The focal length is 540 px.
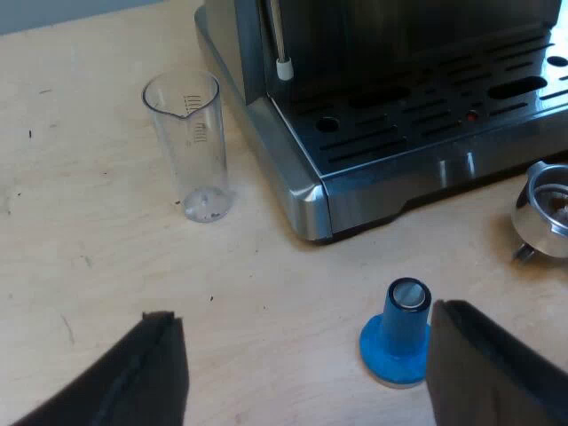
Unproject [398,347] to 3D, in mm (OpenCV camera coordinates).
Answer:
(68, 77, 343)

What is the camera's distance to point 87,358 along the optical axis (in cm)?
36.7

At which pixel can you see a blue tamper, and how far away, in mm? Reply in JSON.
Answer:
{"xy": [397, 339], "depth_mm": 337}

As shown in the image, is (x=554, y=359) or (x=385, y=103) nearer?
(x=554, y=359)

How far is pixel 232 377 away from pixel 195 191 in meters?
0.147

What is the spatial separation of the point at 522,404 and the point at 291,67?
388 millimetres

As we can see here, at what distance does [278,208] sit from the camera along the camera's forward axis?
452mm

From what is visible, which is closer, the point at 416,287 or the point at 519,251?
the point at 416,287

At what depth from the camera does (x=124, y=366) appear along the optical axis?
90 millimetres

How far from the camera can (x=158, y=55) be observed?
2.014 ft

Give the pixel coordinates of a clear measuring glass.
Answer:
[192, 142]

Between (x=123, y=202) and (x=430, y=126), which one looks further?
(x=123, y=202)

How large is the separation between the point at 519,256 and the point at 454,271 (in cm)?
5.2

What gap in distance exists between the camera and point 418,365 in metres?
0.347

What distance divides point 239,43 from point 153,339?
1.207ft

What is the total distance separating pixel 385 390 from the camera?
34.5 cm

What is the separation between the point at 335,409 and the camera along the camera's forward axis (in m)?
0.338

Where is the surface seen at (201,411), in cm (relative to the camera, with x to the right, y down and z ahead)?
(-5.6, 11.7, 34.1)

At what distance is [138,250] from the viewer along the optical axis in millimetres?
428
